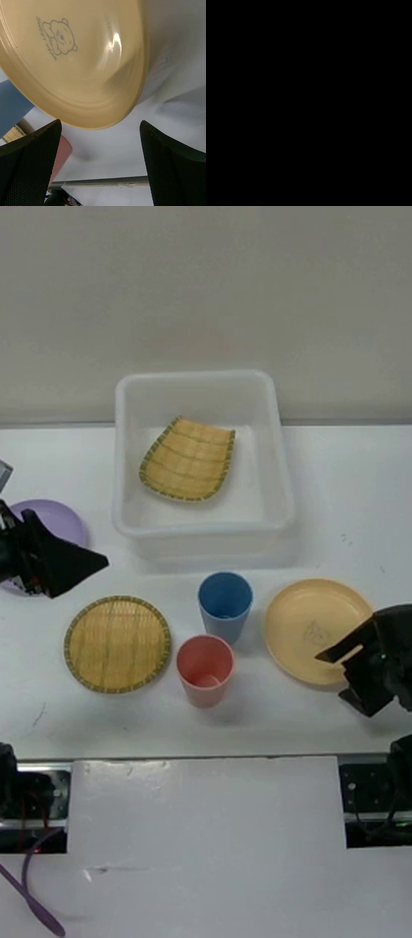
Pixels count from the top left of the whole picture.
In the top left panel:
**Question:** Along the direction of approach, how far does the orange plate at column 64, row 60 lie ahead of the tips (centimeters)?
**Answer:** Approx. 7.1 cm.

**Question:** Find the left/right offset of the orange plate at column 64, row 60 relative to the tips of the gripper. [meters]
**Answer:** About 0.041 m left, I think.

